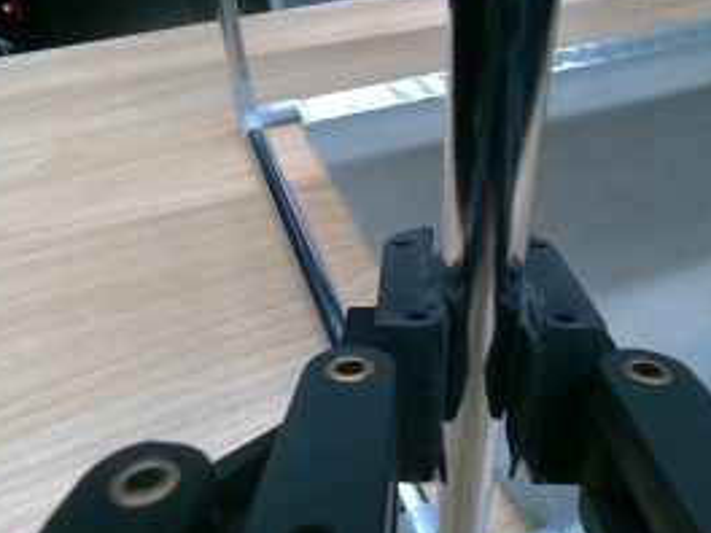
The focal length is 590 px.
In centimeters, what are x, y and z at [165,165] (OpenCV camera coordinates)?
(-9.5, -5.1, 30.4)

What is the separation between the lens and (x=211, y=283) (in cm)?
23.3

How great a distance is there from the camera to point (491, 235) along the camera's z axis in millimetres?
75

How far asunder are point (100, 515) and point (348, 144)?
26.6cm

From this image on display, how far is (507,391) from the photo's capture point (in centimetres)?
8.6

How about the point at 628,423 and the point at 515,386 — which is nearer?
the point at 628,423

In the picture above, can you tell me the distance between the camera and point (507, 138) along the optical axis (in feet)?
0.22

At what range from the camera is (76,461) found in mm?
180

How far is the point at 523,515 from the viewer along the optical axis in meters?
0.15

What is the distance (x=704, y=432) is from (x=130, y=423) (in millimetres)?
170

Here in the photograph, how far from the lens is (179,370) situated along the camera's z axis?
20.3 centimetres

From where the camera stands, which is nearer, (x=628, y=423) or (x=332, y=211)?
(x=628, y=423)

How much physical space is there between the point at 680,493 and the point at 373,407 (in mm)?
31

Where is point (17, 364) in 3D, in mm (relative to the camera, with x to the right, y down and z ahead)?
(-115, 33, 211)

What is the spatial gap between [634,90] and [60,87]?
35.9cm

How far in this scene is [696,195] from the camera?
0.815 feet

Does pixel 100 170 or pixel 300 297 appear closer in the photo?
pixel 300 297

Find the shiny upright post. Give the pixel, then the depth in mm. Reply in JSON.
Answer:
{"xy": [502, 84], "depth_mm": 64}
